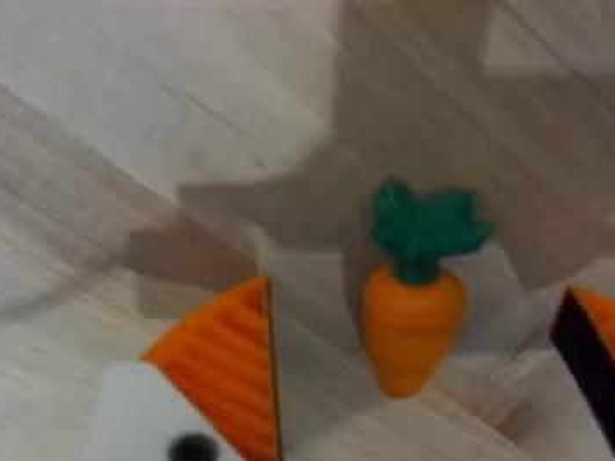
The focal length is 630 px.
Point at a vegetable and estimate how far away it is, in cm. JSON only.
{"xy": [428, 227], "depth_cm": 17.0}
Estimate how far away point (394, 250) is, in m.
0.17
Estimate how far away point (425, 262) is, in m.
0.17
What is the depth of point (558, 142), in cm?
17.4
